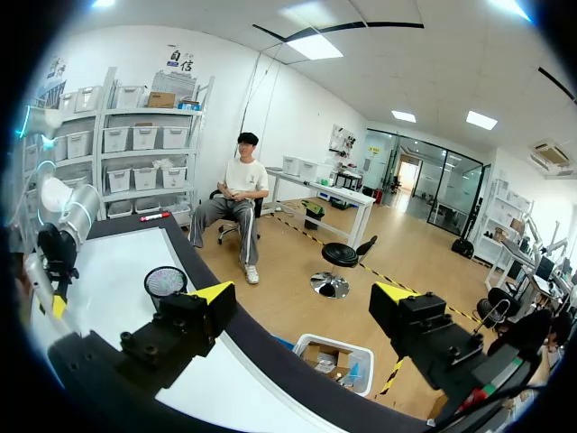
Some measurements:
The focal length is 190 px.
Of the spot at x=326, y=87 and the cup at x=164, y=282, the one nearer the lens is the cup at x=164, y=282.
